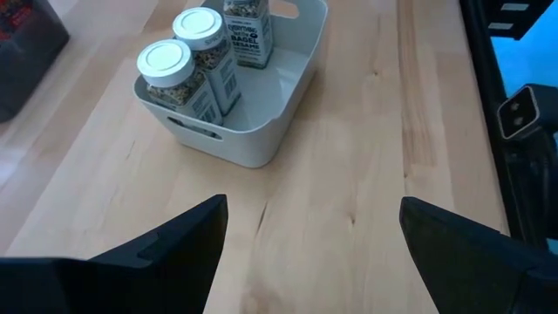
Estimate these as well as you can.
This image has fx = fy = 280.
| line length pixel <61, 68> to pixel <130, 63> (millimetres) | 99 |
| d(pixel <165, 44>, pixel <499, 23>) (millimetres) | 699 |
| camera range to pixel <410, 301> (millimetres) | 239 |
